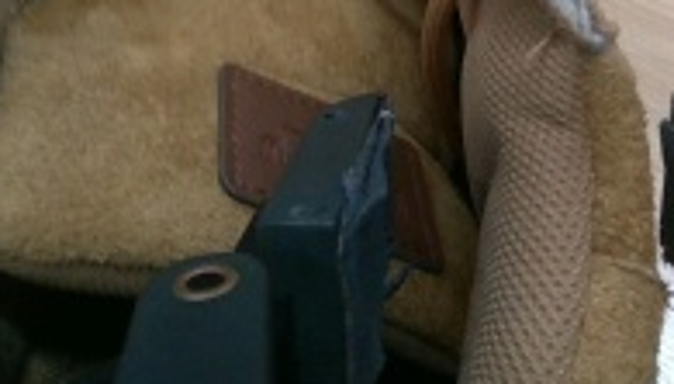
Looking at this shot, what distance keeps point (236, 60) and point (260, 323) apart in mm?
77

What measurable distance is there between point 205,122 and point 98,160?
1.8 centimetres

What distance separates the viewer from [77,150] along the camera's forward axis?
125 millimetres

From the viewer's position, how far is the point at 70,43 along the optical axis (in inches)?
4.69

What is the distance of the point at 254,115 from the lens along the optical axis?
0.394 feet

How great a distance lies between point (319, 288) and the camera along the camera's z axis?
75mm

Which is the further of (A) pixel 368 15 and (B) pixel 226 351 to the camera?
(A) pixel 368 15

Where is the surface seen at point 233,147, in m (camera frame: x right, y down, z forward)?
(-0.014, -0.007, 0.112)

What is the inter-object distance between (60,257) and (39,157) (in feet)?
0.060

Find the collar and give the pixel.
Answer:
[530, 153]

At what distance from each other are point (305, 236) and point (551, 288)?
45 millimetres

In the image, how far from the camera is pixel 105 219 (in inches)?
3.86

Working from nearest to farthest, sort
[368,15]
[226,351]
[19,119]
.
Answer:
[226,351] < [19,119] < [368,15]

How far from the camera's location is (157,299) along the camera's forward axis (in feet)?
0.228

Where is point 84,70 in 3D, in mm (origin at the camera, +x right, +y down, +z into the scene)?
(-41, -21, 133)

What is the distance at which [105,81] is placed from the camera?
0.438ft

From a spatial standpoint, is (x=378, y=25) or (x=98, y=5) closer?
(x=98, y=5)

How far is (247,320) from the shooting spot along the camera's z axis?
6.6 centimetres
